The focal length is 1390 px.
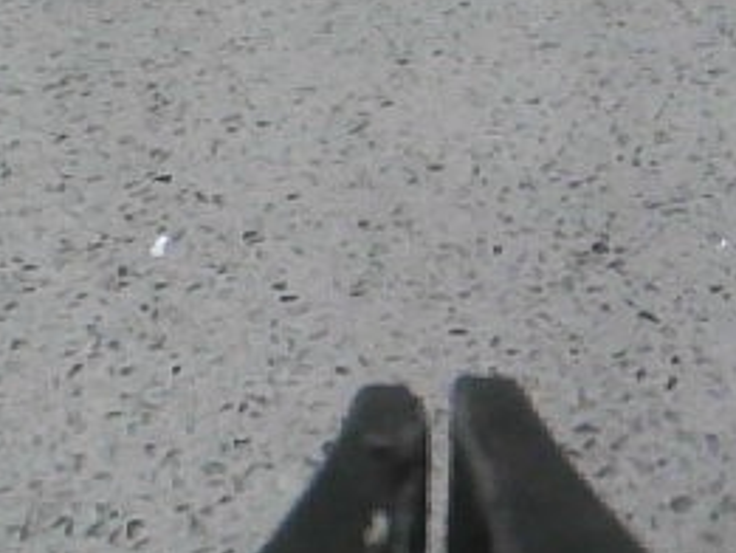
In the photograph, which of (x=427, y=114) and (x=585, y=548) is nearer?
(x=585, y=548)

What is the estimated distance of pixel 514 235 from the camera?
0.221 meters

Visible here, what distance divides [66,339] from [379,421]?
0.371ft

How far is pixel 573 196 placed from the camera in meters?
0.229

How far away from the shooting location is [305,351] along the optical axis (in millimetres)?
204

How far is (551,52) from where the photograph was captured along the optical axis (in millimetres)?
266

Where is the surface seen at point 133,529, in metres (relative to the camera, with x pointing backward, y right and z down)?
(-0.180, -0.029, 0.031)

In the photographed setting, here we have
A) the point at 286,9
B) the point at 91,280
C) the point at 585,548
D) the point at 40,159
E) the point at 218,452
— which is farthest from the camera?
the point at 286,9

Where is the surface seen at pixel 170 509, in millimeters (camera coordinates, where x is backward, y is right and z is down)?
(-182, -25, 29)

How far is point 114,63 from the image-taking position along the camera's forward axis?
27.1 cm

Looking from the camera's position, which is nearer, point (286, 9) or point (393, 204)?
point (393, 204)

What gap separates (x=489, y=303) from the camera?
0.209 m

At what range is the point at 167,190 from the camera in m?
0.237

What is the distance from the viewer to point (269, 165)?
24.1 cm

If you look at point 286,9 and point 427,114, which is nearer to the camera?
point 427,114

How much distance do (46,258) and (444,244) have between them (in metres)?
0.063

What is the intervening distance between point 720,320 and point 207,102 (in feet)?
0.347

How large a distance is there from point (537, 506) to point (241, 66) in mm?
190

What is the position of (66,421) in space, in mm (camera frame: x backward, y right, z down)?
(-195, -41, 20)

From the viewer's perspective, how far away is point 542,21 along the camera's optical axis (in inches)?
10.85

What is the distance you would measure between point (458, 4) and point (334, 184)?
0.067m

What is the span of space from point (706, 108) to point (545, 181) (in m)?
0.037

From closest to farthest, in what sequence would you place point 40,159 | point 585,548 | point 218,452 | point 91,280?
point 585,548 → point 218,452 → point 91,280 → point 40,159
